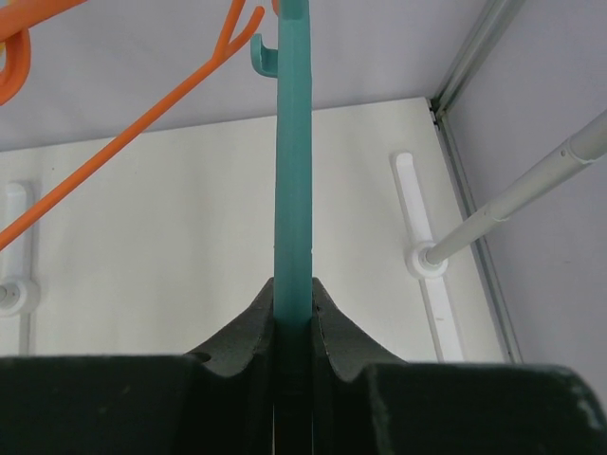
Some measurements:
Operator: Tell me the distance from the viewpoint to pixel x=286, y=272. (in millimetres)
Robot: 101 millimetres
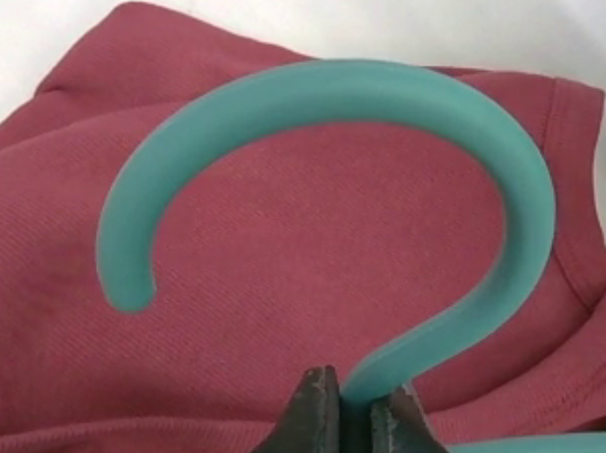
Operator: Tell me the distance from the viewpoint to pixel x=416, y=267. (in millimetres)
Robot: 267 millimetres
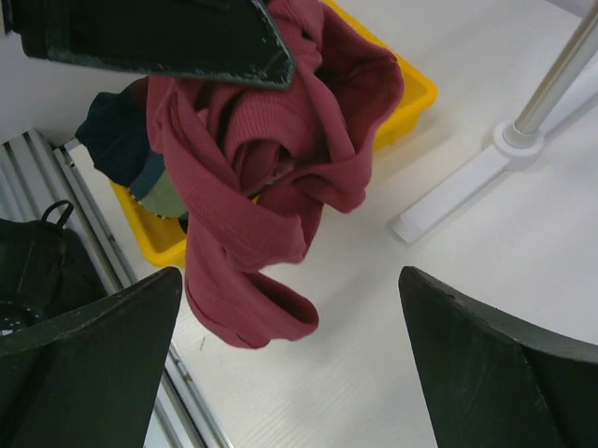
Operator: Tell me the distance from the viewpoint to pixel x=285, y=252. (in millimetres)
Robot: 170 millimetres
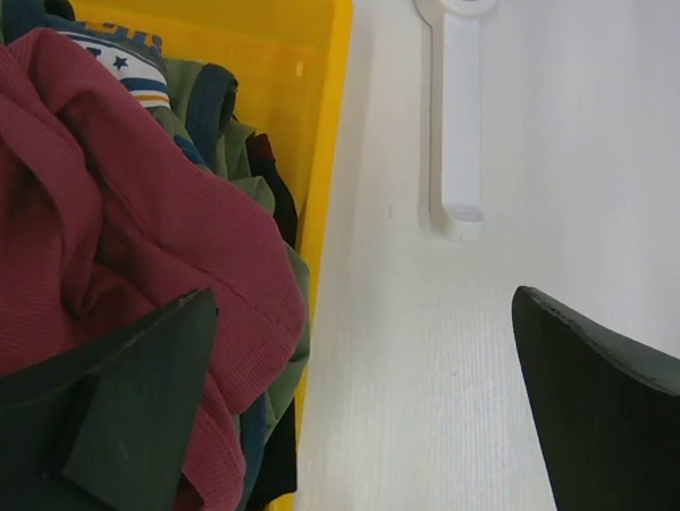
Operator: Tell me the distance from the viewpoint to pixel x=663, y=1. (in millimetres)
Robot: 411 millimetres
